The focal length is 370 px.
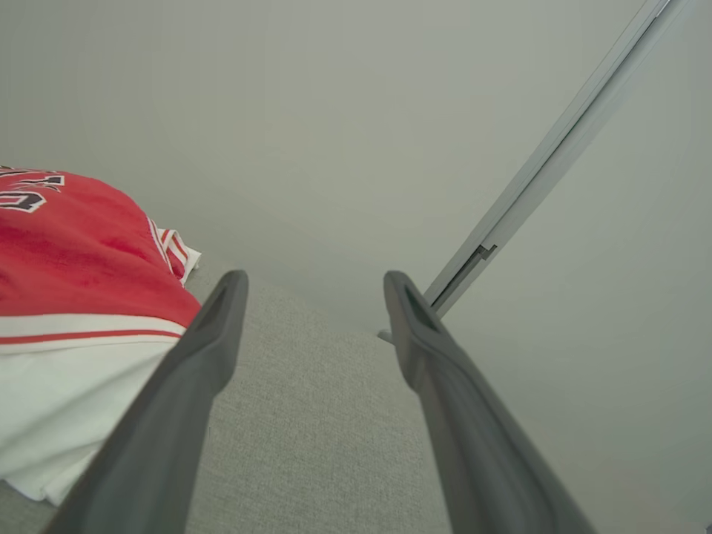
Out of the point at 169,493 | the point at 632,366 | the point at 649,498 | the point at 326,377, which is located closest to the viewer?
the point at 169,493

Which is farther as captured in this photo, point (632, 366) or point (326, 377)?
point (632, 366)

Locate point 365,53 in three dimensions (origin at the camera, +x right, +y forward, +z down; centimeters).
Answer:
(1.6, 58.5, -34.8)

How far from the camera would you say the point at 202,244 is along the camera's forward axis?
71.3cm

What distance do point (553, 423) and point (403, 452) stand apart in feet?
2.411

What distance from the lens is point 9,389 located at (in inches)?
5.98

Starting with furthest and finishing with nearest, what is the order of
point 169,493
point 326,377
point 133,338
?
point 326,377 → point 133,338 → point 169,493

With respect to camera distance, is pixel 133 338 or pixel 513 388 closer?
pixel 133 338

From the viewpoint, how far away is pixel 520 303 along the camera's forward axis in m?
0.768

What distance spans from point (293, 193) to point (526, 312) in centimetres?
53.1

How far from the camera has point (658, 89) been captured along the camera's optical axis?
0.603 meters

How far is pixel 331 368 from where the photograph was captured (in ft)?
1.195

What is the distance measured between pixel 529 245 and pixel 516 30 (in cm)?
37.0

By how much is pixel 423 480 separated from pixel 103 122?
0.755 meters

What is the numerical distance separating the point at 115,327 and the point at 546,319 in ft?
2.592

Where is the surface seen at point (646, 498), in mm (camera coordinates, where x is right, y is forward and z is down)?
(391, 507, 311)

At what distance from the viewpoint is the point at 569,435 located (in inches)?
35.26

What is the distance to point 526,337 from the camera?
0.800 m

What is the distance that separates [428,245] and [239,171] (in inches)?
15.21

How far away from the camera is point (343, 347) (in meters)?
0.413

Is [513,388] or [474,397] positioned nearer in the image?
[474,397]

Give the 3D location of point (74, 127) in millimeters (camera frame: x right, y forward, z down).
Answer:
(-528, 629, -263)

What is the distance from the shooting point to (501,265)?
2.412ft
